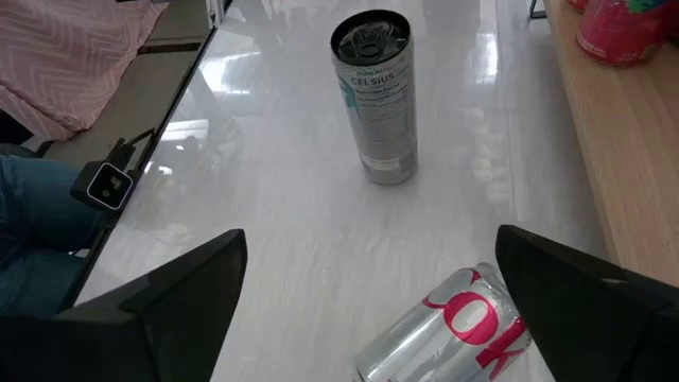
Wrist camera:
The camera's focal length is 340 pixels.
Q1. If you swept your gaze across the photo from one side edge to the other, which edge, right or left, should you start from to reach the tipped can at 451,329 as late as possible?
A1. left

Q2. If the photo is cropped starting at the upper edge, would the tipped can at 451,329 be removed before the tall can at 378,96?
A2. no

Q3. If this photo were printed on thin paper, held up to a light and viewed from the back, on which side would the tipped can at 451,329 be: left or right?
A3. left

